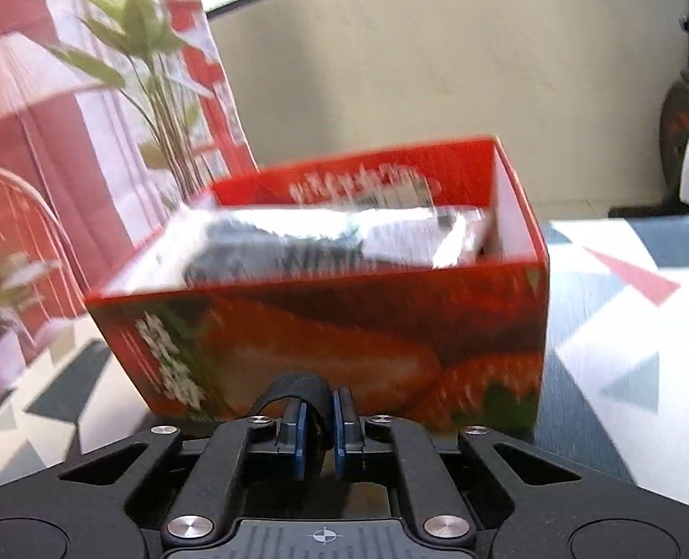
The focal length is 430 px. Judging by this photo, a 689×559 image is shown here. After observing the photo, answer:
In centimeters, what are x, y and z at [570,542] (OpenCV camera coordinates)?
(3.4, 3.8, 4.9)

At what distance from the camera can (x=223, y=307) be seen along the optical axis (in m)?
0.246

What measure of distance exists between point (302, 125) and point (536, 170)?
0.941 metres

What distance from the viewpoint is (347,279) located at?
0.713 feet

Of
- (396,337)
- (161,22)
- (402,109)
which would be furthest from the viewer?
(402,109)

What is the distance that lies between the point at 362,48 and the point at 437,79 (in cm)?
29.4

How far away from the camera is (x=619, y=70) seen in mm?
1225

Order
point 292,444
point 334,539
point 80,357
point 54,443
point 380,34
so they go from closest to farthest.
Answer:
point 334,539 → point 292,444 → point 54,443 → point 80,357 → point 380,34

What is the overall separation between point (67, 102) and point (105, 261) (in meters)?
0.261

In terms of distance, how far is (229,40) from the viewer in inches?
59.81

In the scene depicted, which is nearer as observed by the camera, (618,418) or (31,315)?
(618,418)

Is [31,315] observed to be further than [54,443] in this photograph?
Yes

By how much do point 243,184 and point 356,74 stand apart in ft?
4.135

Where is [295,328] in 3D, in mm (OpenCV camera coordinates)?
(-28, 28, 243)

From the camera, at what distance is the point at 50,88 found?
48.5 cm

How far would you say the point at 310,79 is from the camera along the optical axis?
61.11 inches

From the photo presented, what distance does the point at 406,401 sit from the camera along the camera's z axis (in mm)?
257

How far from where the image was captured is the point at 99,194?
59.7 centimetres

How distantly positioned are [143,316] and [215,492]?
0.767 feet

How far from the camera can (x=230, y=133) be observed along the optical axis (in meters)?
0.879

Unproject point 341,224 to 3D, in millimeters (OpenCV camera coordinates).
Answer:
(-2, -44, 347)

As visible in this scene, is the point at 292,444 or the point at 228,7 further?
the point at 228,7

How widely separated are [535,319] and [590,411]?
0.106 m
